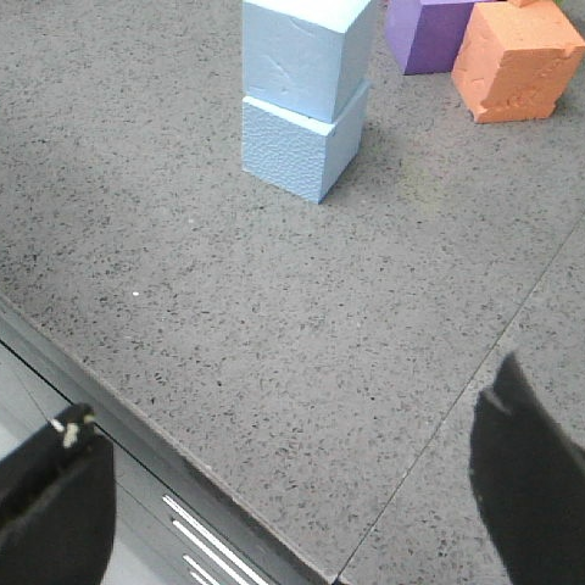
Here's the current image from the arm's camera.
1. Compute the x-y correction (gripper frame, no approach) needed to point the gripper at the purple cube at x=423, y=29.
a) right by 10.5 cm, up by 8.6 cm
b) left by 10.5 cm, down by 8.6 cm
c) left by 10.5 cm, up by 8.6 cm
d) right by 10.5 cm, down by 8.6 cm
a) right by 10.5 cm, up by 8.6 cm
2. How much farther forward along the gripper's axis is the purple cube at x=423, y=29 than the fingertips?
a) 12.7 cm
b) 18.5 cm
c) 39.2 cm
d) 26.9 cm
c) 39.2 cm
